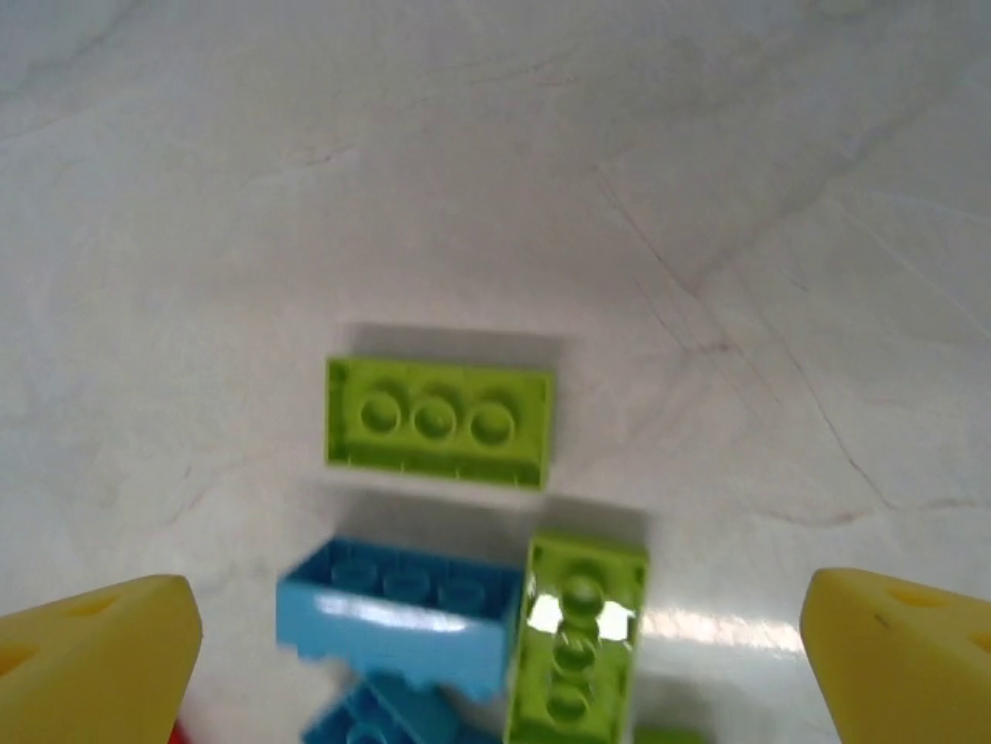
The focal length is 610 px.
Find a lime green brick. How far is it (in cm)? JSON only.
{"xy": [404, 417], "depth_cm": 17.1}
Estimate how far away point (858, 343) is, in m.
0.151
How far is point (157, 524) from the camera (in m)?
0.208
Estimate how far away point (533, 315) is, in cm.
16.9
